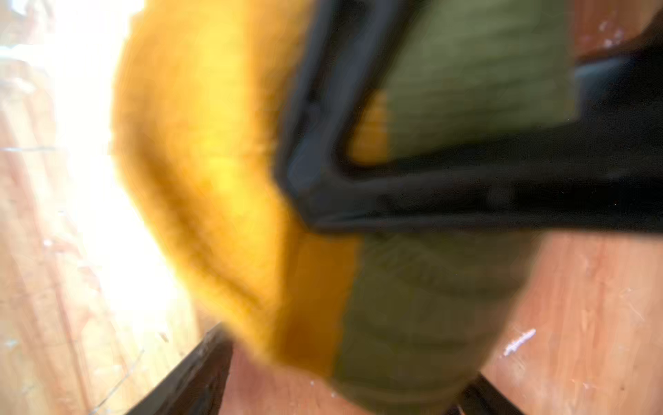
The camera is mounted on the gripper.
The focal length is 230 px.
Looking through the camera, point (121, 276) is about 8.3 centimeters away.
Looking through the camera, point (178, 372) is about 6.7 centimeters away.
In terms of distance to the camera, between point (86, 221) and point (589, 355) the larger belongs to point (589, 355).
